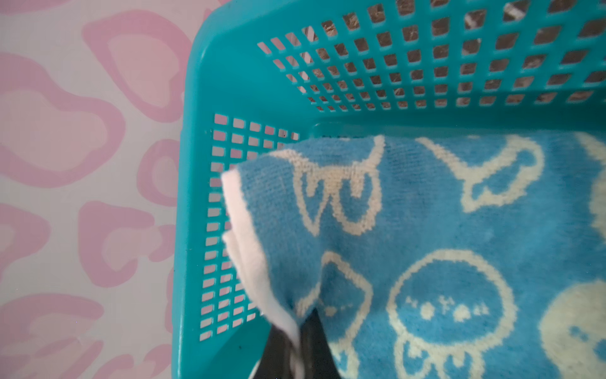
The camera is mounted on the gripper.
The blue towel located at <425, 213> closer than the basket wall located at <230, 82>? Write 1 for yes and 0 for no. 1
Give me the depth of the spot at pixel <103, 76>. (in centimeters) I'd estimate 14.6 cm.
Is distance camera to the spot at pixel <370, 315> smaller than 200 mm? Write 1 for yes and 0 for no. 1
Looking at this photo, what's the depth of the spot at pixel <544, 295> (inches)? That's 3.2 in.
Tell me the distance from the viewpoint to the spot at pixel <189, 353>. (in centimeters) 16.3 cm.
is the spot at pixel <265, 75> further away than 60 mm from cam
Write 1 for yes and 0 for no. 1
